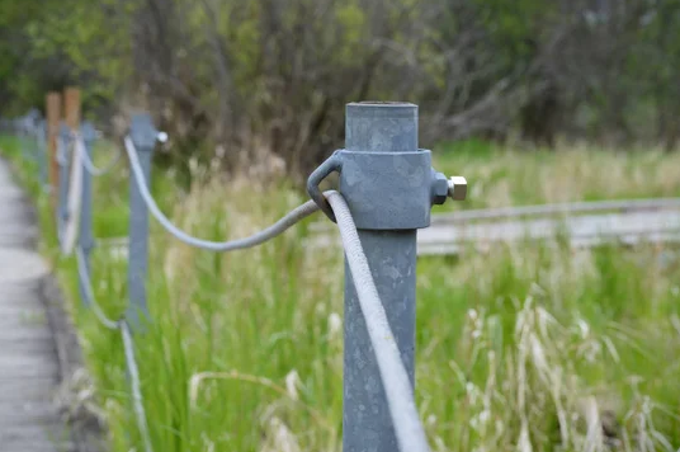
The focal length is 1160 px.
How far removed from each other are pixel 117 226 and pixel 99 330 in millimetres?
4372

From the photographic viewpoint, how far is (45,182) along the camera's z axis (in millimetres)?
14349

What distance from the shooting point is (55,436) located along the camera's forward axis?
426cm

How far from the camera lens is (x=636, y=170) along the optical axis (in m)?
14.6

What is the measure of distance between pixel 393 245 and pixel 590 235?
242 inches

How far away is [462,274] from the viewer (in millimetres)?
5777

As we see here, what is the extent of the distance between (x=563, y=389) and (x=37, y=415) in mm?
2203

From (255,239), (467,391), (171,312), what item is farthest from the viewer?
(171,312)

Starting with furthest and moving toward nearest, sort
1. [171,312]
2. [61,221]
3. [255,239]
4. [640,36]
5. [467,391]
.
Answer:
[640,36], [61,221], [171,312], [467,391], [255,239]

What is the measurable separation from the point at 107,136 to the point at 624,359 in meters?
11.9

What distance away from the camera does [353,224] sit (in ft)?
5.20

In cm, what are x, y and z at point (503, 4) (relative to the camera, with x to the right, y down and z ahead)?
(375, -509, 2666)

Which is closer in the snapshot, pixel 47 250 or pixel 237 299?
pixel 237 299

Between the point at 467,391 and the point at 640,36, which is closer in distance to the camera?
the point at 467,391

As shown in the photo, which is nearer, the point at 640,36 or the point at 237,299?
the point at 237,299

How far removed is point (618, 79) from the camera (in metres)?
28.3

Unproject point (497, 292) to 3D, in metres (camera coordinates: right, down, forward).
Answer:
(0.62, 0.26, 4.57)

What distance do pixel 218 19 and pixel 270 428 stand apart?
7792 mm

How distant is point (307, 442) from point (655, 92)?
1058 inches

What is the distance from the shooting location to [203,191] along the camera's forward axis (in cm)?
668

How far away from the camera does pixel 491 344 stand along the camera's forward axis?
3.76m

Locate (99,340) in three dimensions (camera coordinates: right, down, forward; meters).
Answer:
(-1.02, 0.49, 4.90)

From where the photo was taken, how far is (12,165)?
26.1m
